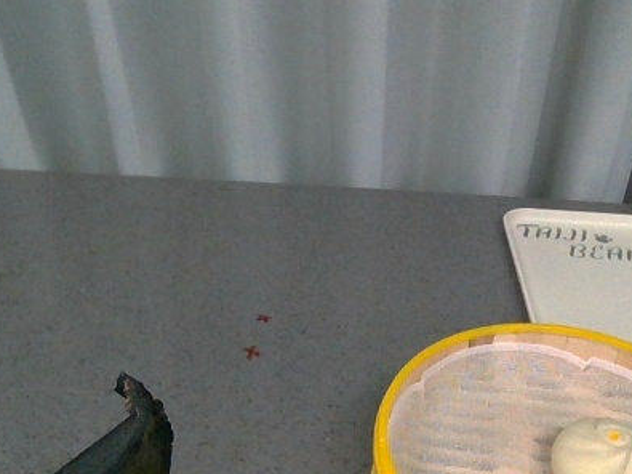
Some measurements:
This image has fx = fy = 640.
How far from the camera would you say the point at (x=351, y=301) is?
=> around 572 millimeters
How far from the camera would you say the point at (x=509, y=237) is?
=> around 674 millimeters
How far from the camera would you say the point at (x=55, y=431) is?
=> around 431 millimeters
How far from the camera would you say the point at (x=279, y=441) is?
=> around 418 millimeters
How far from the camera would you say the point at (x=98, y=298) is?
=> around 582 millimeters
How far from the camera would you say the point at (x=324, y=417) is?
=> around 437 millimeters
